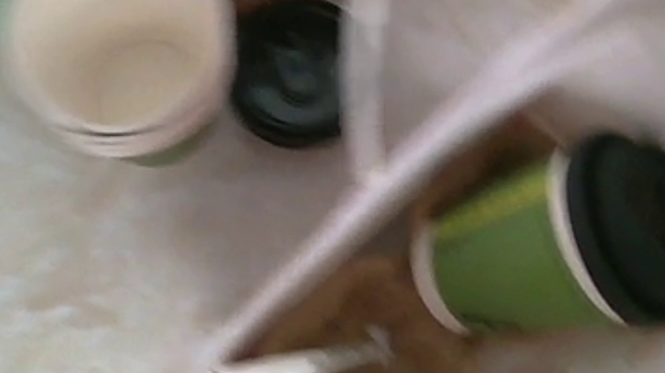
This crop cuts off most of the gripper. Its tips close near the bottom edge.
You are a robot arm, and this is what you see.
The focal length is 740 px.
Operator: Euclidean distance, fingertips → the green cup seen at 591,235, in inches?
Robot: 7.9 in, roughly.
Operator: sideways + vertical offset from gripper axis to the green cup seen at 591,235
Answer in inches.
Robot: The sideways and vertical offset from the gripper's axis to the green cup seen at 591,235 is 4.1 in right and 3.4 in down.
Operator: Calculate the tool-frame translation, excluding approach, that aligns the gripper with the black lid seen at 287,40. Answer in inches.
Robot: Move the gripper 0.4 in left and 3.5 in down.
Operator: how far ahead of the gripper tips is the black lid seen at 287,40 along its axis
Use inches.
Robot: I'd say 13.5 in.
